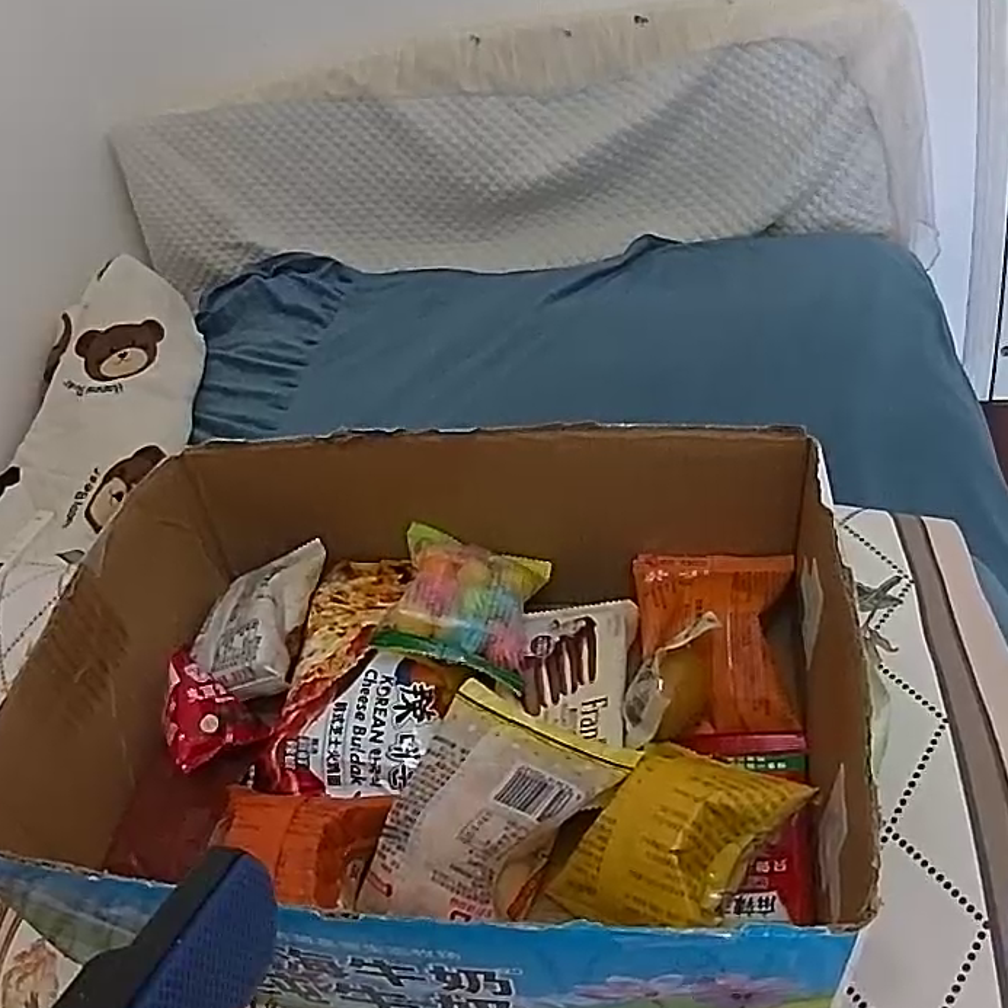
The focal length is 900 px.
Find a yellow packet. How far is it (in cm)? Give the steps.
Position in the image: (675, 834)
Edges: (614, 794), (733, 884)
Apparent span = √((733 − 614)² + (884 − 794)²) = 149 px
Physical span ≈ 5.3 cm
Depth = focal length × physical span ÷ apparent span = 900 × 5.3 ÷ 149 = 32.0 cm
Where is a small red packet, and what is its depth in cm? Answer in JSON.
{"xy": [207, 716], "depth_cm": 36.5}
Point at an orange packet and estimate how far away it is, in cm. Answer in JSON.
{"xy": [732, 591], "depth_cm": 40.1}
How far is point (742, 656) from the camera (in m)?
0.38
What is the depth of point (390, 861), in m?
0.32
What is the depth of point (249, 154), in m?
1.33
